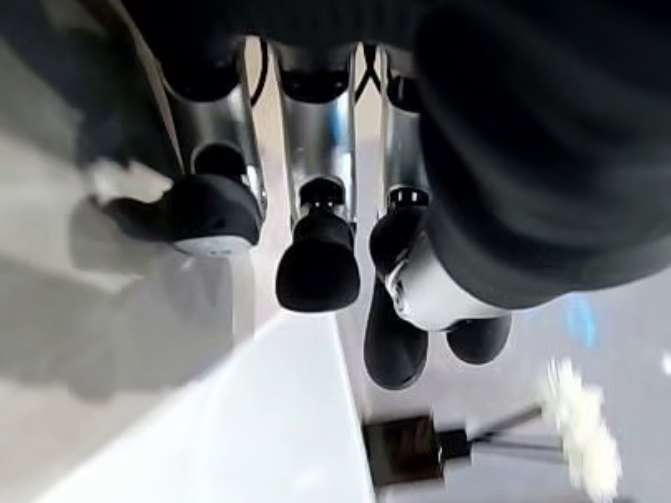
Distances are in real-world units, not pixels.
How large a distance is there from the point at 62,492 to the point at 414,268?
75 millimetres

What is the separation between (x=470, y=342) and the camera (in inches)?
4.89

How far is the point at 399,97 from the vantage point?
4.76 inches

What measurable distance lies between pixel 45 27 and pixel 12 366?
4.7cm

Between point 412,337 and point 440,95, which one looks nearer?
point 440,95

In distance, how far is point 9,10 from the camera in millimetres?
70

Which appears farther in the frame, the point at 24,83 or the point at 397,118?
the point at 397,118

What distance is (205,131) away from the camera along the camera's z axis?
0.122m

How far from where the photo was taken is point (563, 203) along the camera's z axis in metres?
0.062

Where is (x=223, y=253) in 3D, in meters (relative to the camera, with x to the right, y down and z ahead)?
(-0.027, 0.001, 0.132)

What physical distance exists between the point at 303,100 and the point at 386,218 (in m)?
0.034

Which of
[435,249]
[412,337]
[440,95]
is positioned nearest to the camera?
[440,95]

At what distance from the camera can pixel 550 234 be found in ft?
0.222

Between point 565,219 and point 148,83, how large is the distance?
0.290ft

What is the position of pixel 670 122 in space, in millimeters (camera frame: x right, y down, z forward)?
(32, -13, 49)

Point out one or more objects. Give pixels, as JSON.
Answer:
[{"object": "white sprig", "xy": [580, 434]}]

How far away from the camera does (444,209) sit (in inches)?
3.04

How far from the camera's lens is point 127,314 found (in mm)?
106
